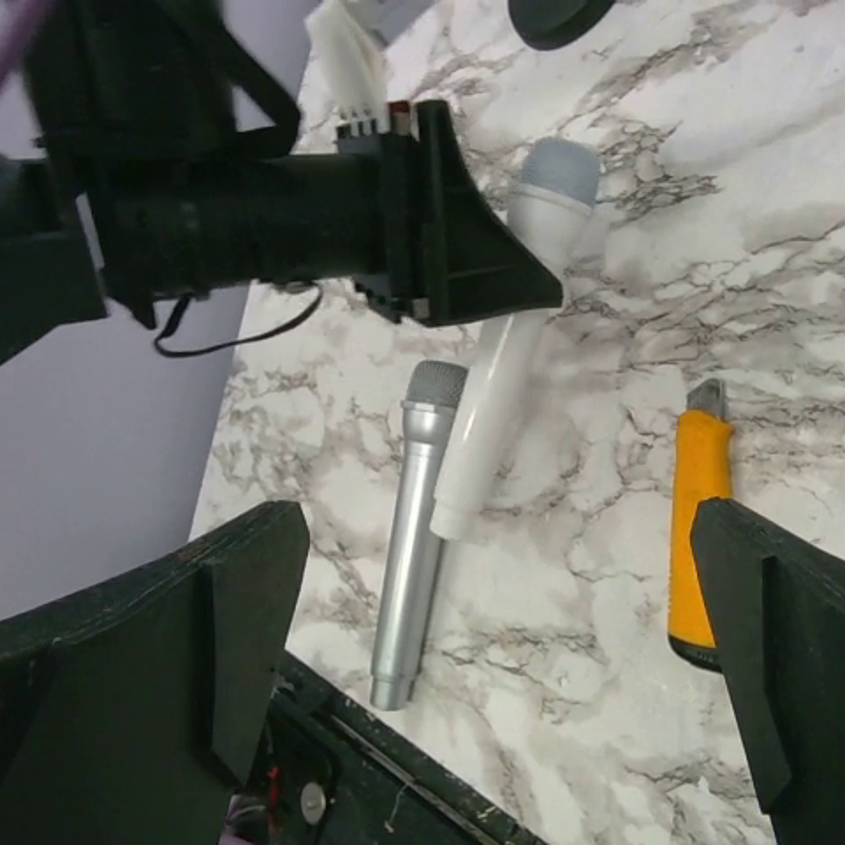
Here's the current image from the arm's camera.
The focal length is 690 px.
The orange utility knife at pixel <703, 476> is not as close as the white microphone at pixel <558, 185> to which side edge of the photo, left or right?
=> Left.
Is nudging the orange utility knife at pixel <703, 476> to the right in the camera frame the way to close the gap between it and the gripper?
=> No.
